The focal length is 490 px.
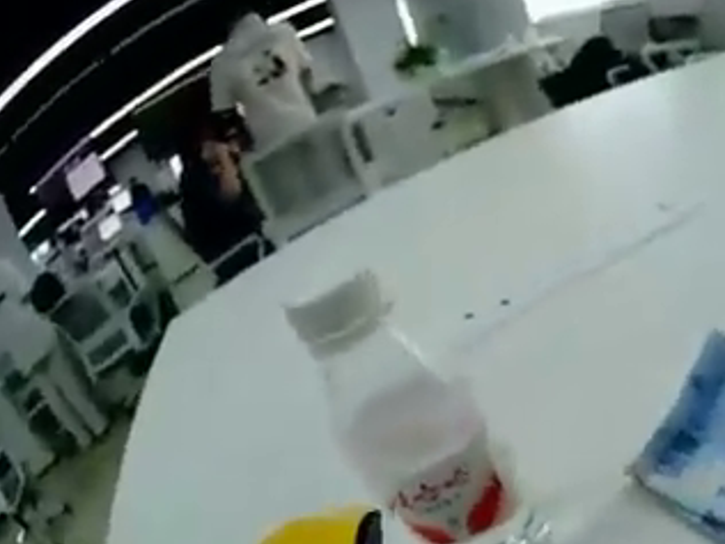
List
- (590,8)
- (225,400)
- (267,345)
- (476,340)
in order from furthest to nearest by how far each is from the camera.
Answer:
(590,8) → (267,345) → (225,400) → (476,340)

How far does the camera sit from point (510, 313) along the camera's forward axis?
404 mm

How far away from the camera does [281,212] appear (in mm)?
2064

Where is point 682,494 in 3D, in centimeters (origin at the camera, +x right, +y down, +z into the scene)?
(14.8, 11.1, 18.1)

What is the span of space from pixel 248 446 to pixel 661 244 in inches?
16.93

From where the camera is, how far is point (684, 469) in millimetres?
189

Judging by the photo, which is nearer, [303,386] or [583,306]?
[583,306]

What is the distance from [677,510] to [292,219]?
6.564 feet

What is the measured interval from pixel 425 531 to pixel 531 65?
122.90 inches

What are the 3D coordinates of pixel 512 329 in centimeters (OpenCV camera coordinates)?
(12.2, 4.7, 38.2)

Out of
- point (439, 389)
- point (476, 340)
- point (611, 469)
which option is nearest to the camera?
point (439, 389)

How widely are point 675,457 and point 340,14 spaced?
5734 mm

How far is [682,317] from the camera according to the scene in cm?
28.7

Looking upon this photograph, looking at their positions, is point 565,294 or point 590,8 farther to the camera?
point 590,8

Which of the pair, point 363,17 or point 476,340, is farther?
point 363,17

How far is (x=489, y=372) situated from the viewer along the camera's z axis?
0.352m

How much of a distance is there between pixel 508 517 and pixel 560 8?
13.773ft

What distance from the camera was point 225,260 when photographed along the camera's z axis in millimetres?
2261

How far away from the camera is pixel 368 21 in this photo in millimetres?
5106

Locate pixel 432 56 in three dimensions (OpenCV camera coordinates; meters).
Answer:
(0.403, -1.567, 3.313)

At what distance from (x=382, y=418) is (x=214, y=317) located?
71.8cm

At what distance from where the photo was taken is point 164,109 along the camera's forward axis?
290.8 centimetres

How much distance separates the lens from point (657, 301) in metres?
0.315
